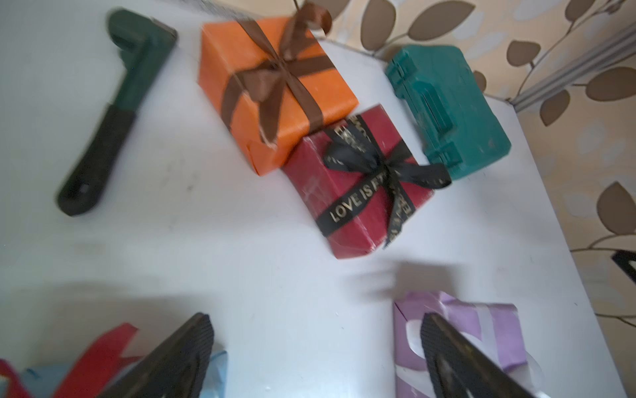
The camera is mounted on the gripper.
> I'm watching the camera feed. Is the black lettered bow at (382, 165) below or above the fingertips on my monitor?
above
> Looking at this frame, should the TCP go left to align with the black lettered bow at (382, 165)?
no
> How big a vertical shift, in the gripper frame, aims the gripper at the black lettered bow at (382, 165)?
up 0.008 m
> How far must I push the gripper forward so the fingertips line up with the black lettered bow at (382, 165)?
0.172 m
